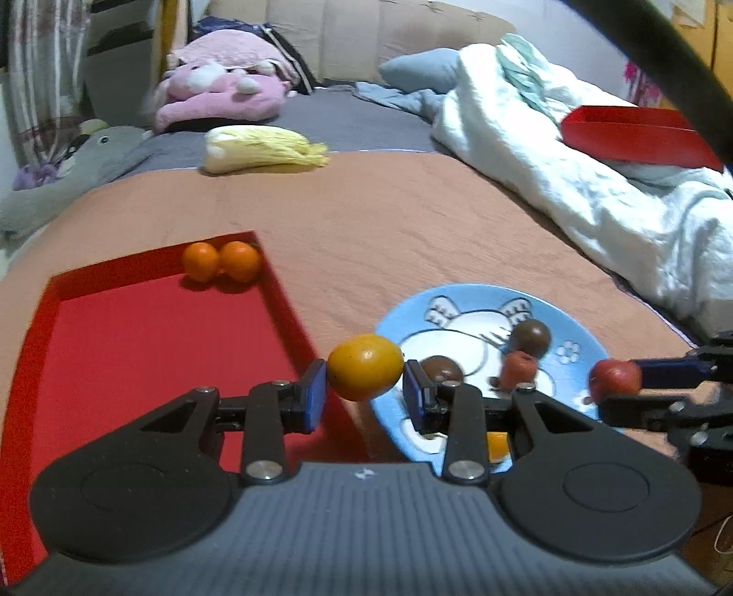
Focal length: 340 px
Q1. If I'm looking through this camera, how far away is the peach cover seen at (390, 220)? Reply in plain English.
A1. Roughly 42.5 centimetres from the viewpoint.

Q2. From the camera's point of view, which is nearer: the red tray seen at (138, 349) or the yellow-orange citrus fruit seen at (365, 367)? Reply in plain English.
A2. The nearer one is the yellow-orange citrus fruit.

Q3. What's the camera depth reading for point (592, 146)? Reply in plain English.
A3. Depth: 46.4 centimetres.

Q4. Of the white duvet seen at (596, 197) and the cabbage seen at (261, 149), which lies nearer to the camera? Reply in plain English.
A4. That would be the white duvet.

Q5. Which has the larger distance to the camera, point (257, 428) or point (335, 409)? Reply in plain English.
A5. Point (335, 409) is the more distant one.

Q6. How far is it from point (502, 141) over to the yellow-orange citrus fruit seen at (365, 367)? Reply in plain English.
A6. 54.1 centimetres or so.

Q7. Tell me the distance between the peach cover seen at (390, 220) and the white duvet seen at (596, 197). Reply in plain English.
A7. Just about 31.1 centimetres.

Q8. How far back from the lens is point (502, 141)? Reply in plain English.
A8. Point (502, 141) sits about 53.0 centimetres away.

